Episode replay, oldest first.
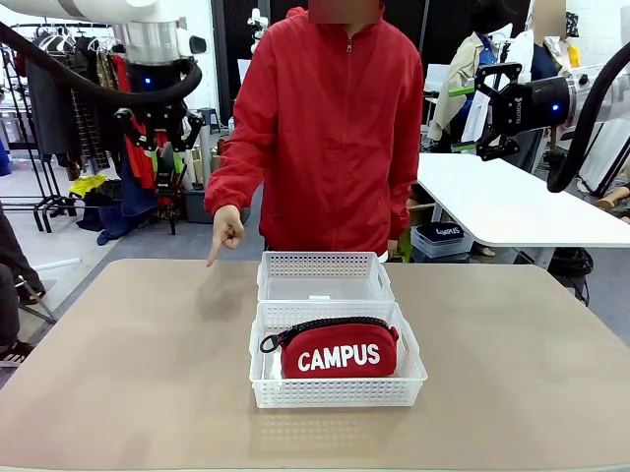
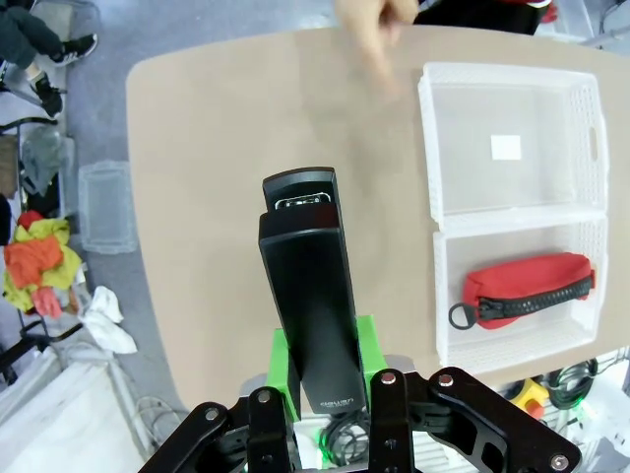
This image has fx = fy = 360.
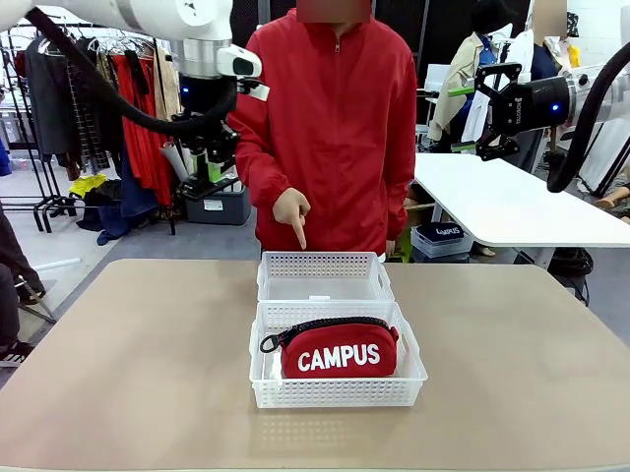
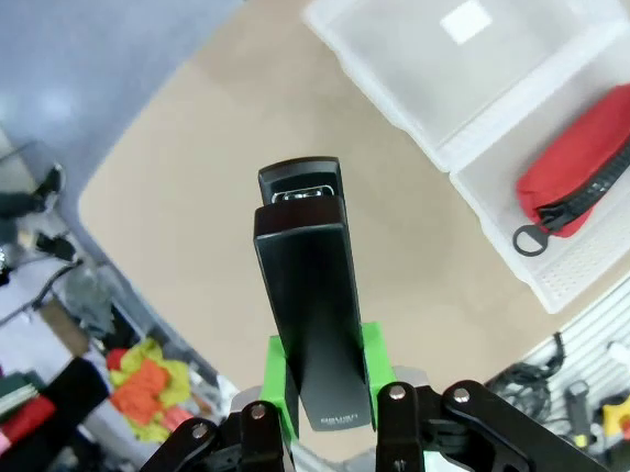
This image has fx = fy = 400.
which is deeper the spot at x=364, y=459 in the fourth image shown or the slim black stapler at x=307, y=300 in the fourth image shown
That would be the spot at x=364, y=459 in the fourth image shown.

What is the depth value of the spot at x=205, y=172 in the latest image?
Depth: 0.483 m.

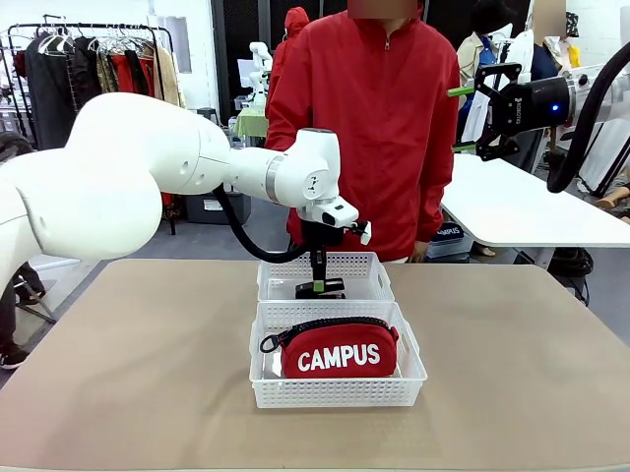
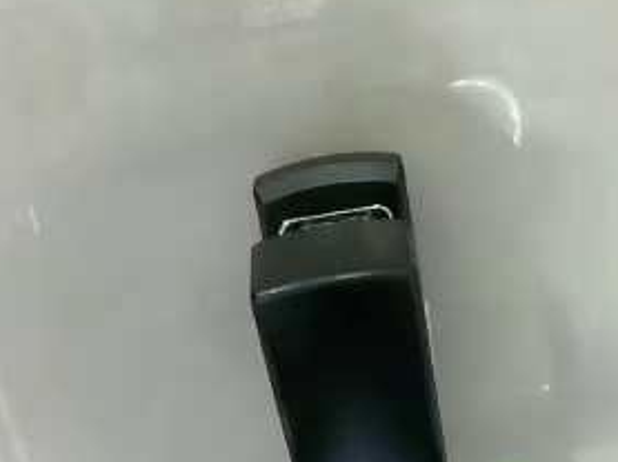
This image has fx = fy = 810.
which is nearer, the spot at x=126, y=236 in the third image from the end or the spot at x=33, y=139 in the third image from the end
That's the spot at x=126, y=236 in the third image from the end.

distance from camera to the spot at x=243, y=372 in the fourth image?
Maybe 0.571 m.

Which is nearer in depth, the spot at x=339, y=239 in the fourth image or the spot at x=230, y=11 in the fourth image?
The spot at x=339, y=239 in the fourth image.

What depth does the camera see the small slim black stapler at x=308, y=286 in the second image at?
0.115 m.

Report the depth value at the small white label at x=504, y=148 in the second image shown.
I'd say 0.467 m.

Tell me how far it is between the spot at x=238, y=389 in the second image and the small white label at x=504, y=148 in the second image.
0.570 m

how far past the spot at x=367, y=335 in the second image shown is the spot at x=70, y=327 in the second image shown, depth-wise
1.303 m more distance.

